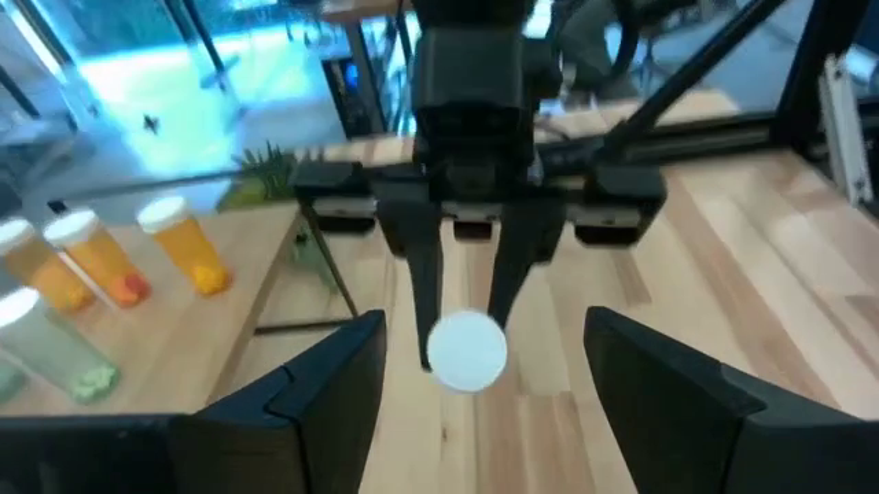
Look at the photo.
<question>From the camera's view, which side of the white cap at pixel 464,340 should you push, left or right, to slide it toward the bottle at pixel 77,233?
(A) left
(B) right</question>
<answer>(B) right</answer>
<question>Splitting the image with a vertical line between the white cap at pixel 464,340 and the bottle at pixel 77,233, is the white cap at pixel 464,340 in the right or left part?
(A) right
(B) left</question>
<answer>(A) right</answer>
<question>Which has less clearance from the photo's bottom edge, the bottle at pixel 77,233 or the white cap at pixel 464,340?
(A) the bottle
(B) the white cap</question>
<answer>(B) the white cap</answer>
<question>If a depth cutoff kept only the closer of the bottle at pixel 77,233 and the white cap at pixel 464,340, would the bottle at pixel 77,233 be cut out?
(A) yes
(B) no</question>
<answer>(A) yes</answer>
